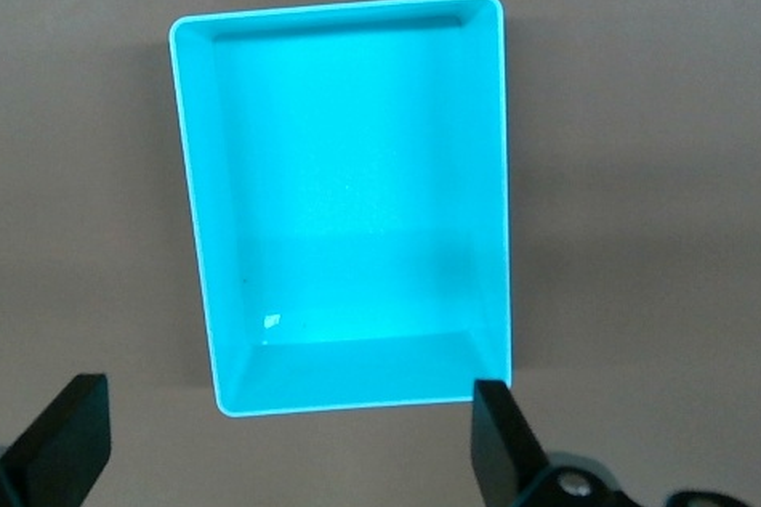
> You're looking through the wrist camera. How would you move to aim straight at the turquoise bin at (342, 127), in centimeters?
right: 1.9 centimetres, then up: 4.9 centimetres
> How far does the arm still need to advance before the fingertips are even with the turquoise bin, in centimeters?
39.5 centimetres
